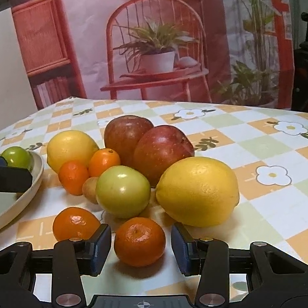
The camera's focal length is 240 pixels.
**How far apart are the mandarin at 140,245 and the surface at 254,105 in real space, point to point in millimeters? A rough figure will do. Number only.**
1143

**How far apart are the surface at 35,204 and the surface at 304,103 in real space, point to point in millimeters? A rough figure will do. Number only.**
1356

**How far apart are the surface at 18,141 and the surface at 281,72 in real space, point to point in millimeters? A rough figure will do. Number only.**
1181

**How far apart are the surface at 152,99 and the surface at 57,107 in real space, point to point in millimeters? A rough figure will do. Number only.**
458

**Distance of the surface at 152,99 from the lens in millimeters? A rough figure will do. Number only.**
1011

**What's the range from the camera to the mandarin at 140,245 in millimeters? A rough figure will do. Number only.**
146

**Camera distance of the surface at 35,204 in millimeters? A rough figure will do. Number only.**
251

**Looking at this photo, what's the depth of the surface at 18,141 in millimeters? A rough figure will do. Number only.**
454

